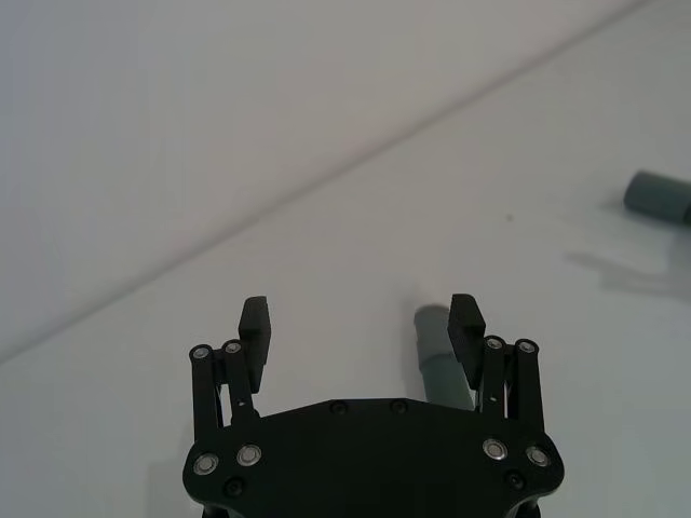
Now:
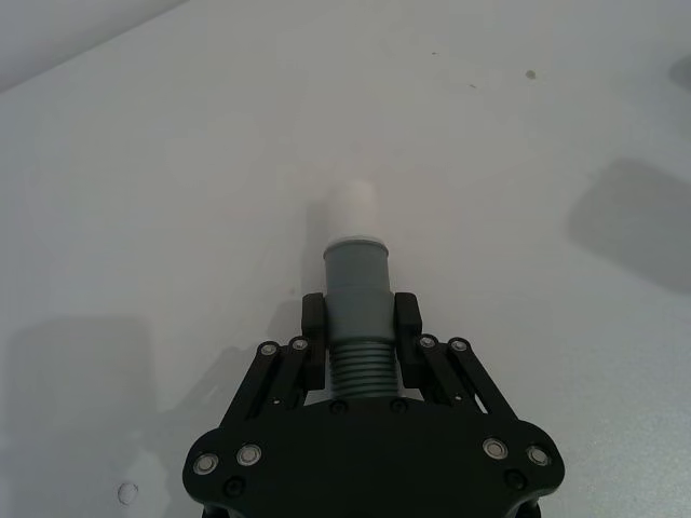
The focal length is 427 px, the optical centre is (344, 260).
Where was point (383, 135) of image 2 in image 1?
[419, 262]
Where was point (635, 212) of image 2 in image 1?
[584, 289]
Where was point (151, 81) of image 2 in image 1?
[275, 247]
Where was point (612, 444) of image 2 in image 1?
[582, 424]
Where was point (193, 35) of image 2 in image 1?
[299, 219]
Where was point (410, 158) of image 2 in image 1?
[437, 273]
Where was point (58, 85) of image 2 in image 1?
[221, 254]
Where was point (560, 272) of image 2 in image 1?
[538, 328]
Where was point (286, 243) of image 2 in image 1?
[363, 328]
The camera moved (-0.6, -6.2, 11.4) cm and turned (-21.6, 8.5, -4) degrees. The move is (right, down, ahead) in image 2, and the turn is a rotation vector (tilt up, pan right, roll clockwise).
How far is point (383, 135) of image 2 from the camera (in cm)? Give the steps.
In image 1: (419, 262)
Lens distortion: small
Without the rotation = (419, 262) rotated by (21.6, -8.5, 4) degrees = (363, 98)
Disparity in y = 98 - 135 = -37 px
Pixels from centre = 98 - 260 = -162 px
Depth = (focal length · move down - pixels from centre · move ahead) / disparity = (427 · (-6.2) - (-162) · 11.4) / (-37) = (-2647.4 - (-1846.8)) / (-37) = -800.6 / (-37) = 21.6 cm
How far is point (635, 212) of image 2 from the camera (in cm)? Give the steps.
In image 1: (584, 289)
Lens distortion: small
Without the rotation = (584, 289) rotated by (21.6, -8.5, 4) degrees = (516, 142)
Disparity in x = 516 - 635 = -119 px
Pixels from centre = 516 - 344 = 172 px
Depth = (focal length · move right - pixels from centre · move ahead) / disparity = (427 · (-0.6) - 172 · 11.4) / (-119) = (-256.2 - 1960.8) / (-119) = -2217 / (-119) = 18.6 cm
